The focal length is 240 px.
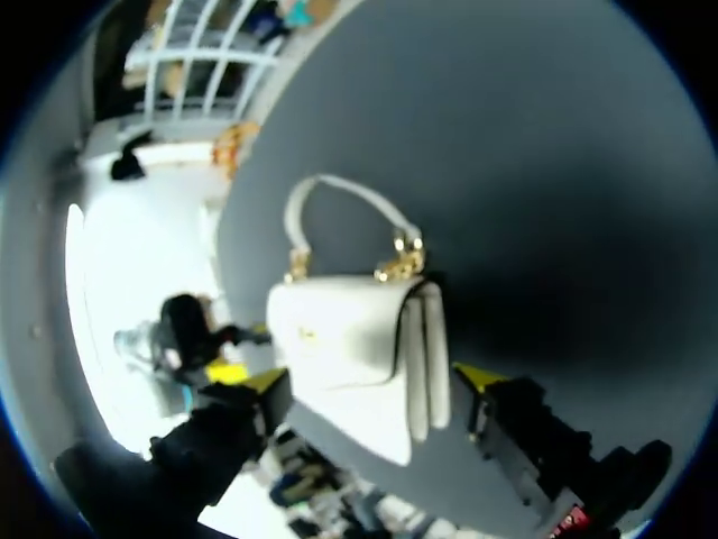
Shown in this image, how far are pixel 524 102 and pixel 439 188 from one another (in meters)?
0.086

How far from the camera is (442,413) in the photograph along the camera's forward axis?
162 millimetres

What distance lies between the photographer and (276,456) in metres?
2.163

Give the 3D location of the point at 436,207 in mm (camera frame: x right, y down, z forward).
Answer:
(46, -49, 153)

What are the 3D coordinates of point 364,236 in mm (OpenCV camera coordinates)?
(-5, -38, 208)

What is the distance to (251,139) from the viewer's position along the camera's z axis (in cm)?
224.8

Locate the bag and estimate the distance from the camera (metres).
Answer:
(353, 330), 0.150 metres

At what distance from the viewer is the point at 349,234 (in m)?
0.222

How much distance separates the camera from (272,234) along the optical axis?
0.355 meters

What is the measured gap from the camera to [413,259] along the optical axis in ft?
0.522

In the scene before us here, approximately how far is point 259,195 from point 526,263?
409 mm

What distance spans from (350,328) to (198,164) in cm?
328.3

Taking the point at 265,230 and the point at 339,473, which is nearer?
the point at 265,230

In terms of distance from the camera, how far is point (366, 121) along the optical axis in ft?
0.591

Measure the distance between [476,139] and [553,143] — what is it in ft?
0.167

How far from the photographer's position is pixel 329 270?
0.839 ft
